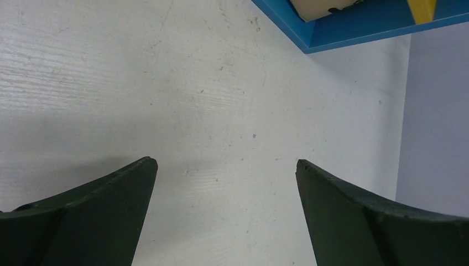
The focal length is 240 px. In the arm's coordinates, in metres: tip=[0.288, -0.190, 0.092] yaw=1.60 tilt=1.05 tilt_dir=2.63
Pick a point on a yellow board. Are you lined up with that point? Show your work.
Yellow board: pixel (421, 12)
Where the gripper would land if it went straight down: (165, 151)
Error right in the image ~ 0.181 m
Error up in the image ~ 0.127 m
Image right, in the arm's axes = (cos(yaw), sin(yaw)) = (cos(1.60), sin(1.60)) = (-0.029, 1.000)
Image up, in the arm's axes = (-sin(yaw), cos(yaw)) = (-1.000, -0.029)
Move = error right * image right + error up * image up = 0.181 * (-0.029, 1.000) + 0.127 * (-1.000, -0.029) = (-0.132, 0.177) m
Target = tip + move = (0.288, -0.190) + (-0.132, 0.177) = (0.156, -0.013) m
Length of the move = sqrt((-0.132)**2 + 0.177**2) = 0.221 m
Lined up (within 0.02 m)? 0.221 >= 0.02, so no
